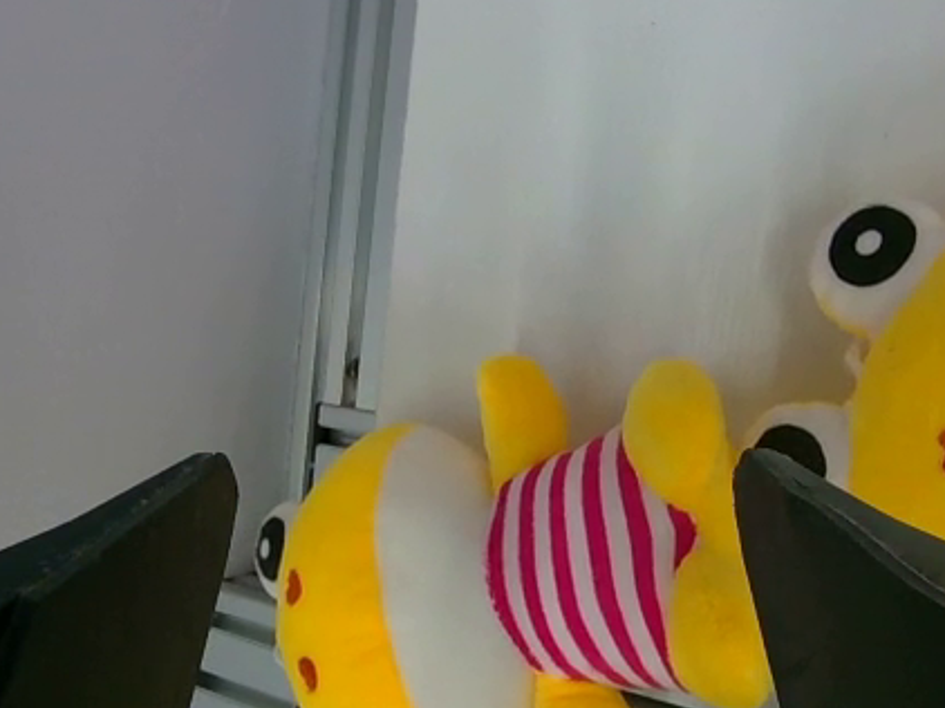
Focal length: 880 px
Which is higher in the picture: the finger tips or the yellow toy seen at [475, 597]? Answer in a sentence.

In the picture, the finger tips appear higher than the yellow toy seen at [475, 597].

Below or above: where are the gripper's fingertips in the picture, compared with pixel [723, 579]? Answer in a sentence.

In the picture, the gripper's fingertips are above pixel [723, 579].

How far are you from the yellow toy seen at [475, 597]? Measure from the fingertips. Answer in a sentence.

Distance from the claw tips to the yellow toy seen at [475, 597] is estimated at 5.3 inches.

